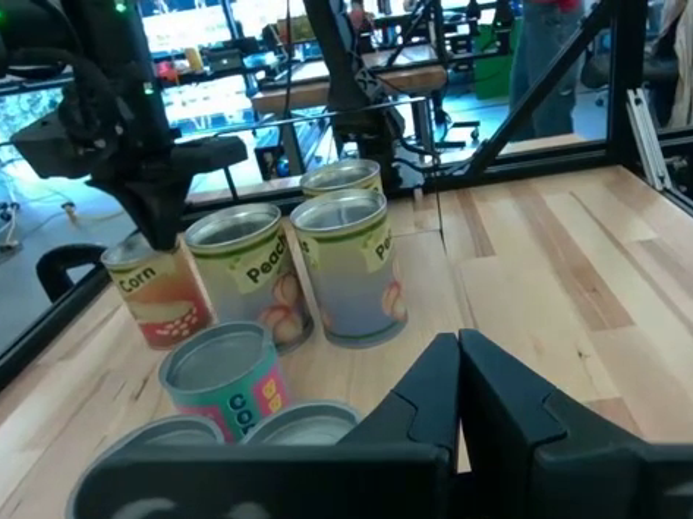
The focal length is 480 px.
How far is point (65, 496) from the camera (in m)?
0.33
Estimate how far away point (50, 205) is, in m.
3.52
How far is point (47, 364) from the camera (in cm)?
46.9
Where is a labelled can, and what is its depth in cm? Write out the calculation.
Location: (339, 220)
Endpoints: (332, 192), (378, 343)
Apparent size = sqrt((378 - 332)**2 + (343 - 192)**2) = 158 px
Physical size ~ 11.6 cm
Depth = focal length * physical size / apparent size = 480 * 11.6 / 158 = 35.2 cm
